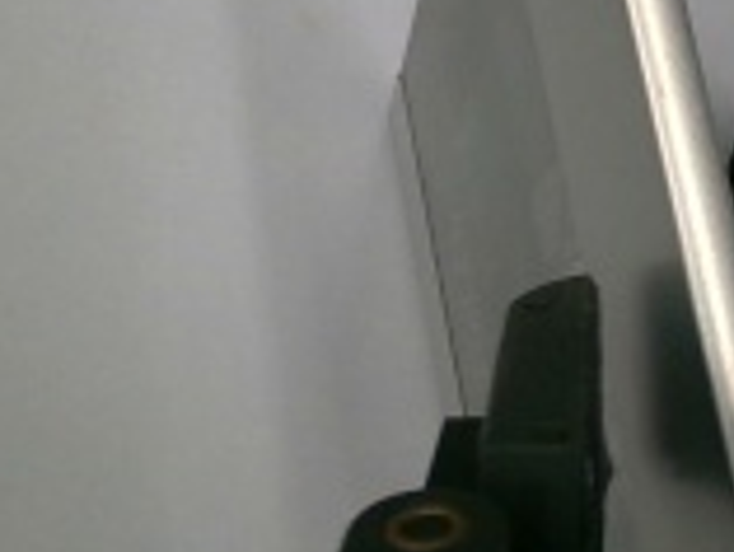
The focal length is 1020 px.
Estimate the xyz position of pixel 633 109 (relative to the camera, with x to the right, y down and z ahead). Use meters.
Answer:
(0.024, -0.015, 0.091)

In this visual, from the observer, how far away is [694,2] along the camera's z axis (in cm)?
24.7

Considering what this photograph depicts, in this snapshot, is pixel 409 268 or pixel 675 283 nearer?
pixel 675 283

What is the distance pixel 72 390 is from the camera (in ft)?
0.841

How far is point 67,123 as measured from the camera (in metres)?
0.267

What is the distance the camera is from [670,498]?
92 millimetres

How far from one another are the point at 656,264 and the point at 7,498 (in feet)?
0.665

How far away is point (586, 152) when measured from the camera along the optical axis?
110 mm

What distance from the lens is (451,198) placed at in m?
0.214

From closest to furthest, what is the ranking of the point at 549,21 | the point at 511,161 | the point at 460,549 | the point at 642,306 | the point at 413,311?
the point at 460,549, the point at 642,306, the point at 549,21, the point at 511,161, the point at 413,311

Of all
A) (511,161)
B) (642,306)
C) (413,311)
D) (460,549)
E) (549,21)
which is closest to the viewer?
(460,549)

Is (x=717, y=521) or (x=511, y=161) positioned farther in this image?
(x=511, y=161)

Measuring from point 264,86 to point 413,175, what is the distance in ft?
0.141

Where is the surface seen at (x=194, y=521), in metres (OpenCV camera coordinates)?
(-0.038, 0.056, 0.247)

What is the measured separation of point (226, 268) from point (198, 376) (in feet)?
0.085

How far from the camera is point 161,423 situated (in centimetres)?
25.2

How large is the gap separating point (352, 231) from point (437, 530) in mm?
183

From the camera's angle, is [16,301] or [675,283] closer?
[675,283]

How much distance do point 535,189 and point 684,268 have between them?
63mm

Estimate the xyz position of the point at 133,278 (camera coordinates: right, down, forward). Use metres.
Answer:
(-0.053, 0.001, 0.259)

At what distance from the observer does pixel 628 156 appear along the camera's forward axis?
0.305 feet

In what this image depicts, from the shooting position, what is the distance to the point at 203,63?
26.5 cm

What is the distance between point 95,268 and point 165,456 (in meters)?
0.047
